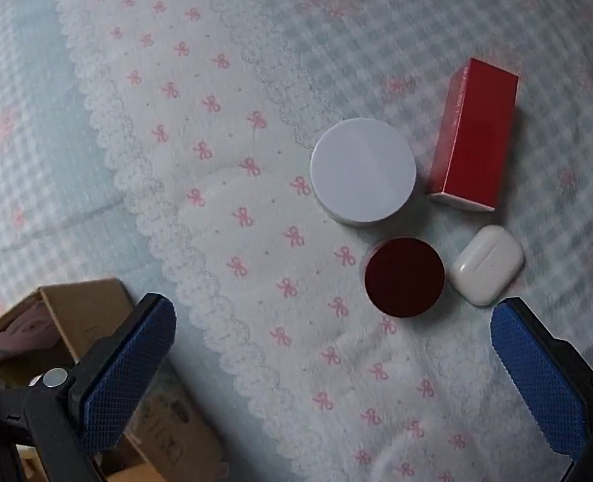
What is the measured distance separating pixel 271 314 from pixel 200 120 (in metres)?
0.156

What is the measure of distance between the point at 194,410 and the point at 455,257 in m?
0.232

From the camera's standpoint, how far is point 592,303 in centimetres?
24.2

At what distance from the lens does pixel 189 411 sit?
0.261 metres

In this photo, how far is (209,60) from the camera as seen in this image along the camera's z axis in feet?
0.908

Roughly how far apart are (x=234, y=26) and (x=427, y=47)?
16.3cm

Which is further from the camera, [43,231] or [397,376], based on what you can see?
[43,231]

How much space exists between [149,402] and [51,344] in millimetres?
132

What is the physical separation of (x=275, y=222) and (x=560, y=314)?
0.786 feet

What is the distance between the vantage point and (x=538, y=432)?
0.243 meters

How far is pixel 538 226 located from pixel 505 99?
0.104 meters

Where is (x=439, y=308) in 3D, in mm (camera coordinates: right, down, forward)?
(103, 51, 259)

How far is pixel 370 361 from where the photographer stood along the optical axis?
0.263 m

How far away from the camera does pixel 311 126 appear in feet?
0.888

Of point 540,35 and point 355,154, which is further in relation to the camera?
point 540,35

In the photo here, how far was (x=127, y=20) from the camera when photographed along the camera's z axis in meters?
0.284

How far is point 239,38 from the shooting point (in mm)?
276

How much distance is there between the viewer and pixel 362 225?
24.1cm

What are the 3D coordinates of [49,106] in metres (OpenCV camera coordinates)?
(-0.240, -0.118, 0.287)

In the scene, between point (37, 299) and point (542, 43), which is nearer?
point (37, 299)

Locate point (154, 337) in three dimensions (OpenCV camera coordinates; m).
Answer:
(-0.043, 0.030, 0.106)
